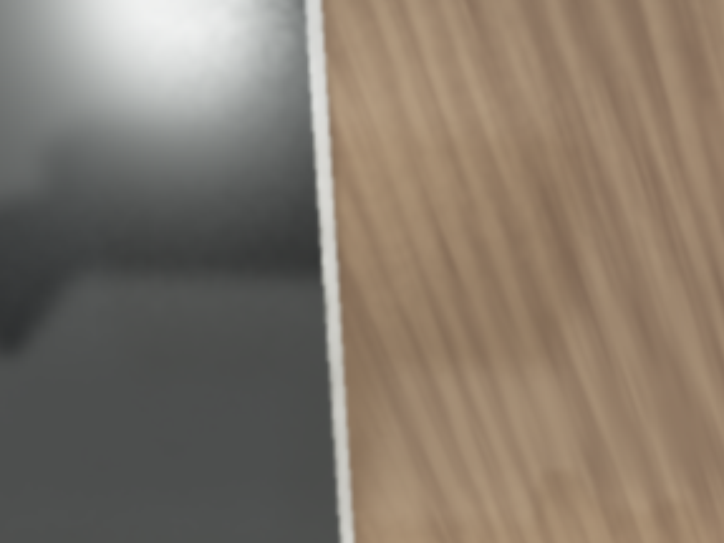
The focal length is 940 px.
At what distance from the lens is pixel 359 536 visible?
172 millimetres

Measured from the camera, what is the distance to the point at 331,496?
160mm

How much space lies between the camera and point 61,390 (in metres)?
0.151

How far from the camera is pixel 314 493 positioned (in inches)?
6.28

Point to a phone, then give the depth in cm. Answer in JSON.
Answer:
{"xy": [104, 208], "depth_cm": 14.2}

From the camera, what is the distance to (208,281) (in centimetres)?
14.7

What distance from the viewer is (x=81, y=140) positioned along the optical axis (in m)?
0.139

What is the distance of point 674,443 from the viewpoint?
169 millimetres
